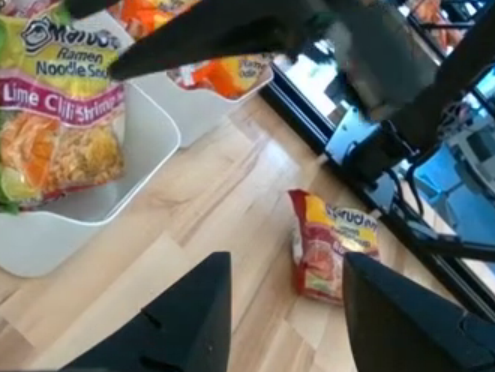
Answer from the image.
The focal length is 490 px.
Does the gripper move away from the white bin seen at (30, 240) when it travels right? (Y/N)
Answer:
Y.
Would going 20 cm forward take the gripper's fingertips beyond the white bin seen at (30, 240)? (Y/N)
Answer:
Y.
